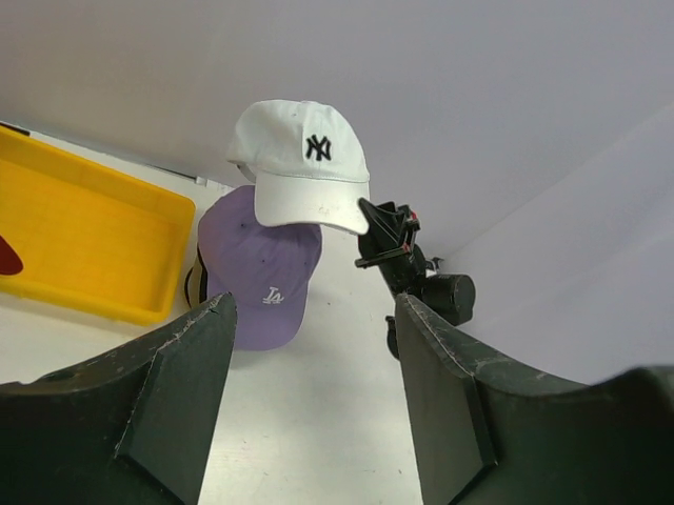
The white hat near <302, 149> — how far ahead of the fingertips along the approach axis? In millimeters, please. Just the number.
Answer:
346
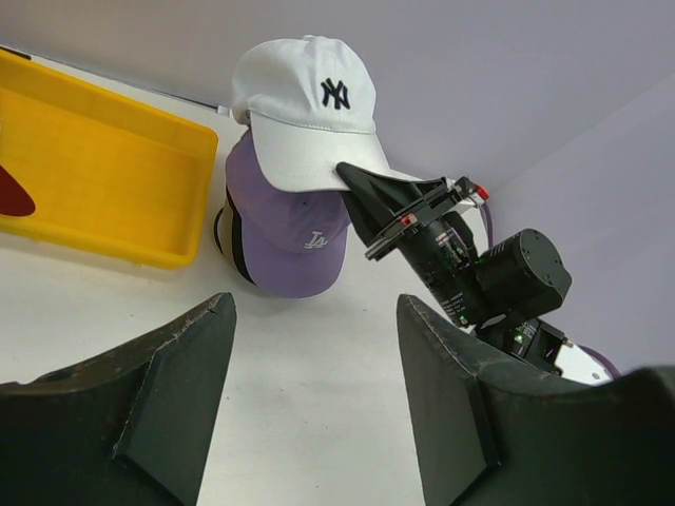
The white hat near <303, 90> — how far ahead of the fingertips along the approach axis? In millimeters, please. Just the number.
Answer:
321
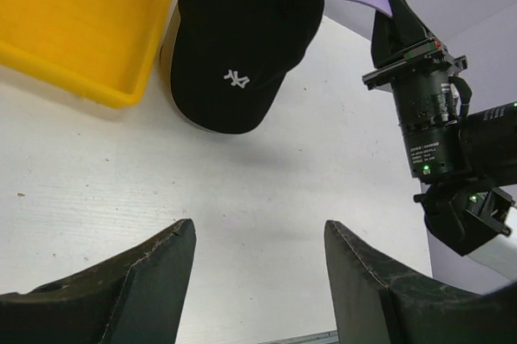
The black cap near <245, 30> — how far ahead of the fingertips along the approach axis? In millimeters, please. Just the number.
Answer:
303
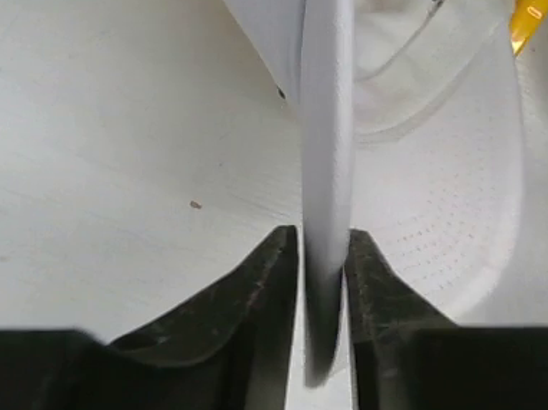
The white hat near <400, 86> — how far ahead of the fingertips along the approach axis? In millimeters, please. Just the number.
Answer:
117
